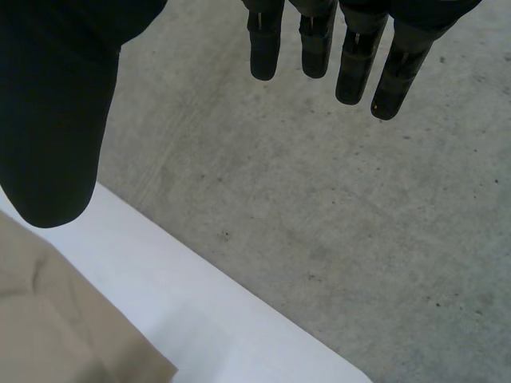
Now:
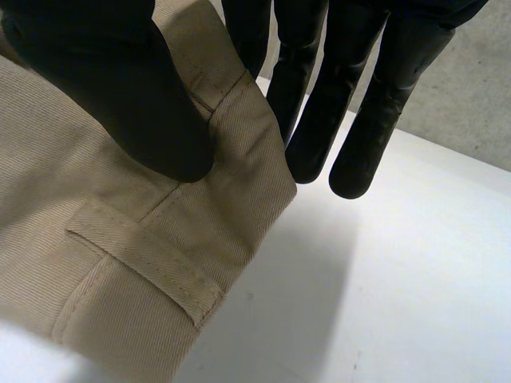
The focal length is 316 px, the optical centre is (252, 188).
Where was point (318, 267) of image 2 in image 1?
out of view
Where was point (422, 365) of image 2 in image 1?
out of view
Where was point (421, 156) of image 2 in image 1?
[237, 309]
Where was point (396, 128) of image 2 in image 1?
[229, 276]
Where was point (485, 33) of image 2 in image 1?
[293, 226]
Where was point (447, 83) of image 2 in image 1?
[267, 252]
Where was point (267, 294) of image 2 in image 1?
out of view
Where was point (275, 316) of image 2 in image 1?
out of view
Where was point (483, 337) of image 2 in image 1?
out of view
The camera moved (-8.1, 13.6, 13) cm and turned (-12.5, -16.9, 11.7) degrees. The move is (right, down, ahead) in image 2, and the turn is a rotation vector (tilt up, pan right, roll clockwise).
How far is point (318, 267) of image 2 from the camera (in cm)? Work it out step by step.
Match in image 1: out of view, so can't triangulate
Depth ≈ 28.5 cm
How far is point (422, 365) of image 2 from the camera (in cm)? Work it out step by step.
Match in image 1: out of view, so can't triangulate
Depth ≈ 23.3 cm
